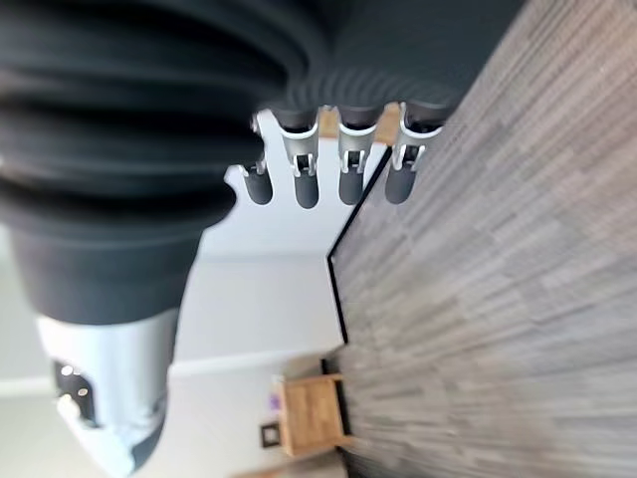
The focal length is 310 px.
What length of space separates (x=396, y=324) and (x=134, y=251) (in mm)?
1325

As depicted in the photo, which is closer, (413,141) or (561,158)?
(413,141)

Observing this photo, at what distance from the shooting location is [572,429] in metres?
0.666

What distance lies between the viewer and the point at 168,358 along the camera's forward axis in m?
0.096

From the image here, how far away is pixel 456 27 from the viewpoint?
67mm

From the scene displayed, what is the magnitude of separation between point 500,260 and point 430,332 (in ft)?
1.269

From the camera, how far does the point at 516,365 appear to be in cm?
79.3

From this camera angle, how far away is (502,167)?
2.570 ft

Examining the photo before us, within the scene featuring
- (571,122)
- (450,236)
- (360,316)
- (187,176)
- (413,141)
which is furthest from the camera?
(360,316)

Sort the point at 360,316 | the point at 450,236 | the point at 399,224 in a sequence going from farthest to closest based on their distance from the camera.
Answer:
the point at 360,316
the point at 399,224
the point at 450,236

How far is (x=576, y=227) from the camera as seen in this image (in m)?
0.629

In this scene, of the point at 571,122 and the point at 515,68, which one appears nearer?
the point at 571,122

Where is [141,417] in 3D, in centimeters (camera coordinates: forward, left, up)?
(10.3, 5.3, -5.3)

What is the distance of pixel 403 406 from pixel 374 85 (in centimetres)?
145.6

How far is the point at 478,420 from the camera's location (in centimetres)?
93.1

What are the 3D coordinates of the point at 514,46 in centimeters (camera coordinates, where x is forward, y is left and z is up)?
(73.8, -49.6, 49.2)

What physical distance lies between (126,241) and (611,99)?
0.826 metres

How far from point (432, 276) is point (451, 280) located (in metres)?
0.086

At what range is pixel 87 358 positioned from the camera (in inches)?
3.16

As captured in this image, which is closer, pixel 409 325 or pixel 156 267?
pixel 156 267

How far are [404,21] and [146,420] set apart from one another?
136 millimetres

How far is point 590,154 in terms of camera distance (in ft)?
1.947

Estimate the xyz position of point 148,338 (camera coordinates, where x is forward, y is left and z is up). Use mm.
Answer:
(84, 41, -22)
